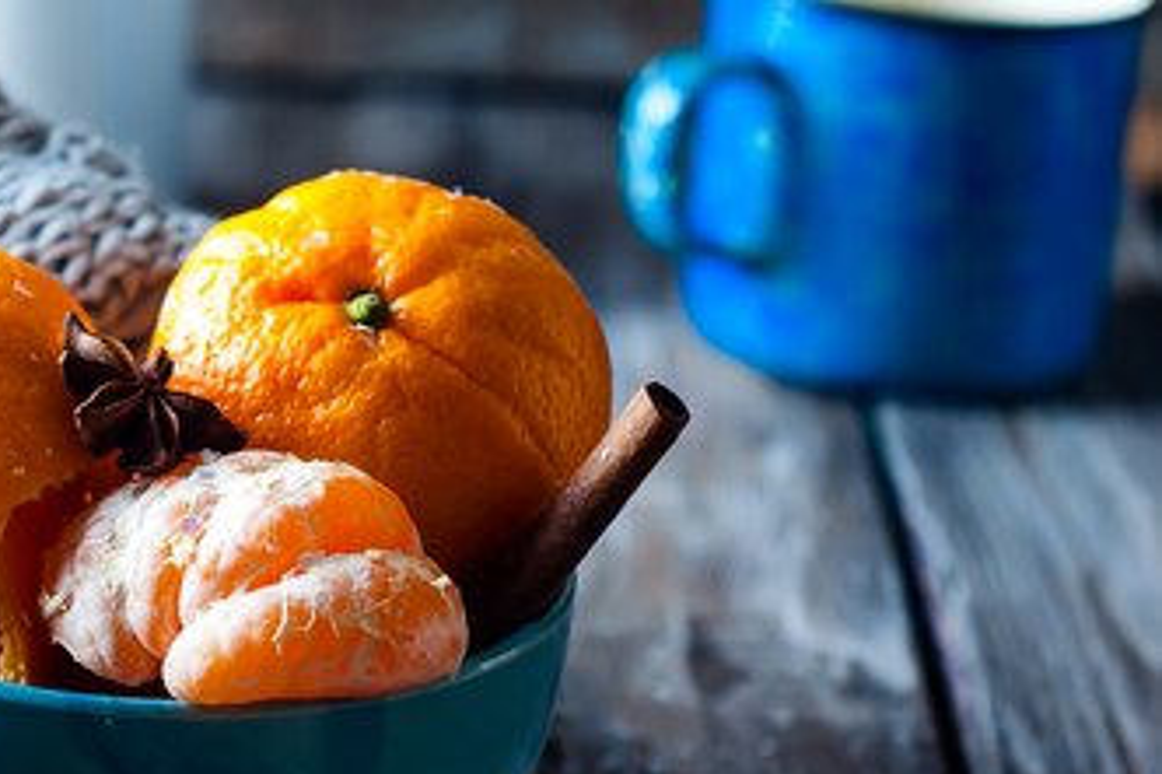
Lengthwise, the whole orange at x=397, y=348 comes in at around 72 mm.
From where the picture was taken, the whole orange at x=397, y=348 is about 685 mm away.
